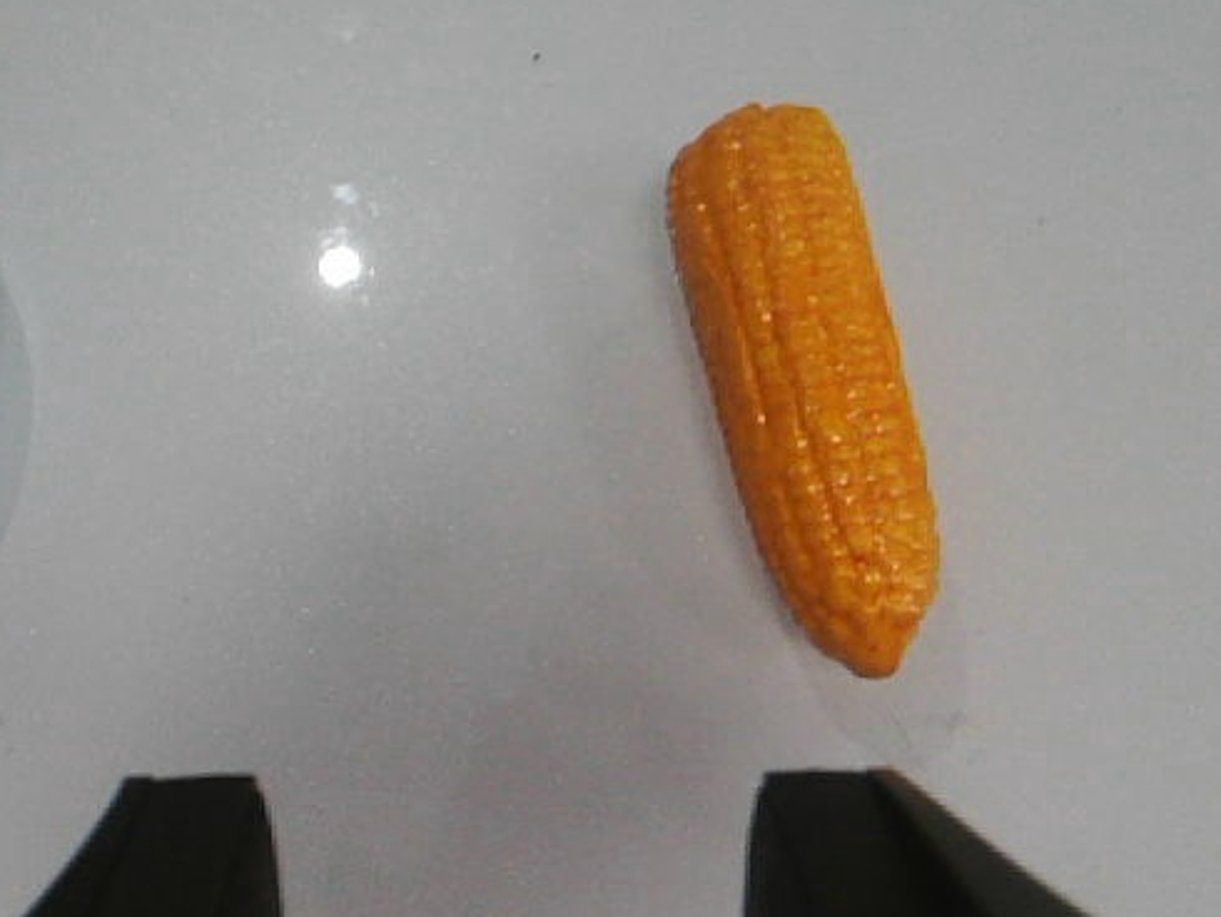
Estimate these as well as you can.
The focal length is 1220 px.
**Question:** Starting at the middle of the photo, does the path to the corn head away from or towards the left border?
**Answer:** away from

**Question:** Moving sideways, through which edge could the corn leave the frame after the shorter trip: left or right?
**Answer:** right

